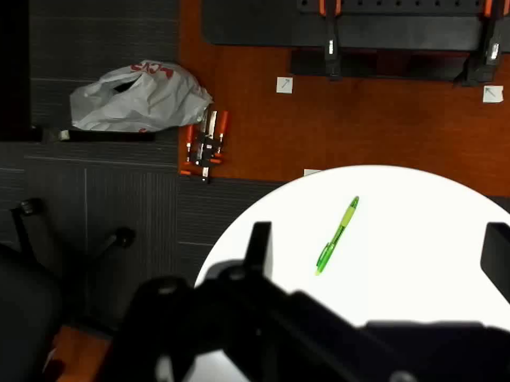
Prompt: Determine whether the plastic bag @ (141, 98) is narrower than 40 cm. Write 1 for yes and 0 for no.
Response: 1

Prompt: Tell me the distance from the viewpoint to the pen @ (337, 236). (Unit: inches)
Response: Roughly 23.4 in from the viewpoint.

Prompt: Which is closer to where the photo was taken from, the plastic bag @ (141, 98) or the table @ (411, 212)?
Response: I'd say the table.

